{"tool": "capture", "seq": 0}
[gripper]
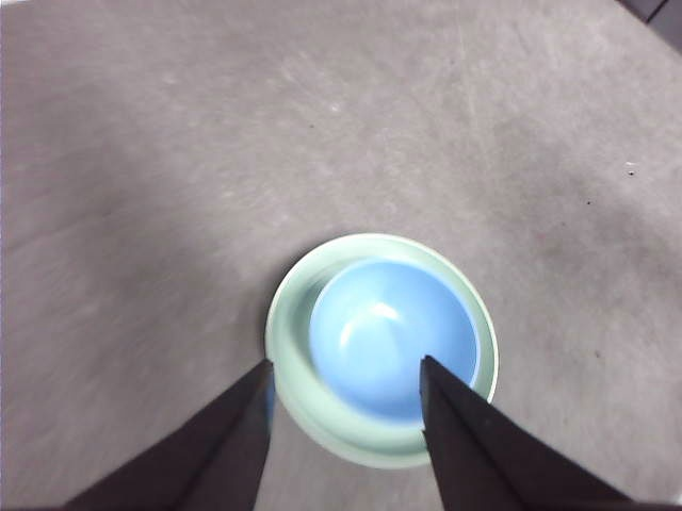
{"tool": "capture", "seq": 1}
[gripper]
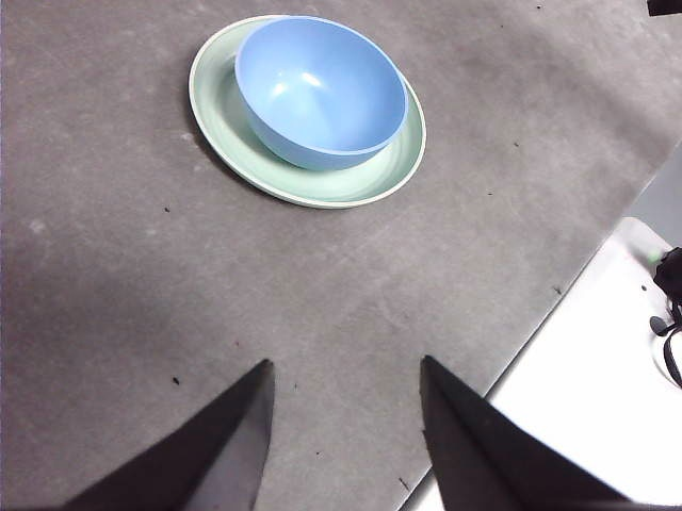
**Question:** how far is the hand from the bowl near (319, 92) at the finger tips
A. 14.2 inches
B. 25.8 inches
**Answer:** A

